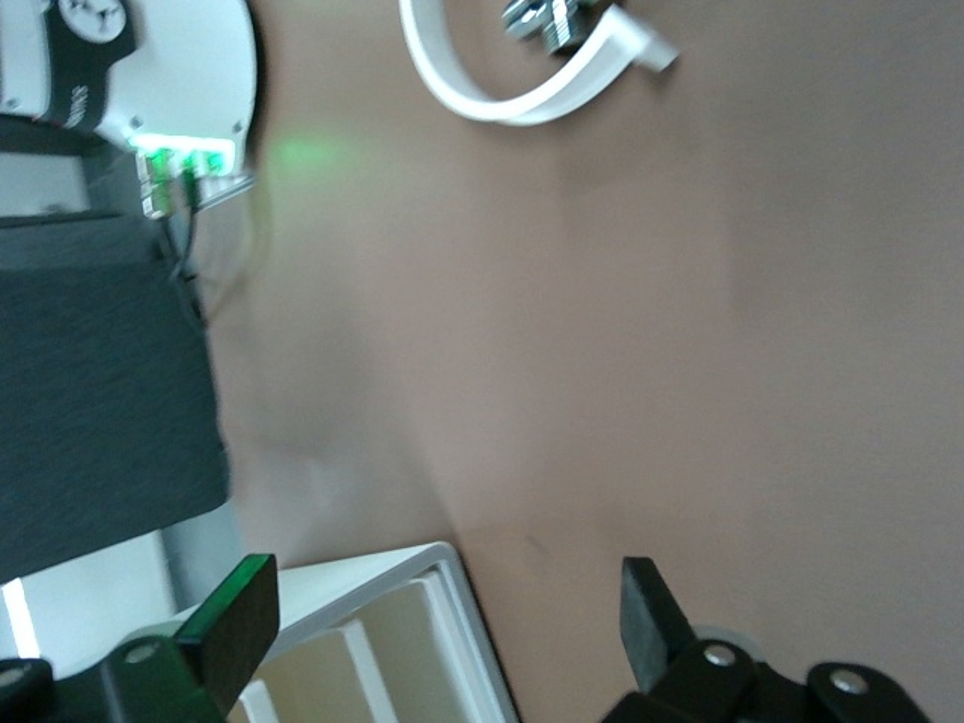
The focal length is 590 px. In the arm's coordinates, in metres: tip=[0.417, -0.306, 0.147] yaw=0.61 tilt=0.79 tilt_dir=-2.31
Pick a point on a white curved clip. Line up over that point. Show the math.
White curved clip: at (621, 41)
Spot straight below the gripper: (698, 439)
Error right in the image ≈ -0.033 m
Error up in the image ≈ 0.171 m
Image right, in the arm's axes = (cos(yaw), sin(yaw)) = (cos(0.61), sin(0.61)) = (0.820, 0.573)
Image up, in the arm's axes = (-sin(yaw), cos(yaw)) = (-0.573, 0.820)
Move = error right × image right + error up × image up = -0.033 × (0.820, 0.573) + 0.171 × (-0.573, 0.820) = (-0.125, 0.121) m
Target = tip + move = (0.417, -0.306) + (-0.125, 0.121) = (0.292, -0.185) m
Length of the move = √((-0.125)² + 0.121²) = 0.174 m
Lined up before moving (within 0.02 m)? 0.174 ≥ 0.02, so no
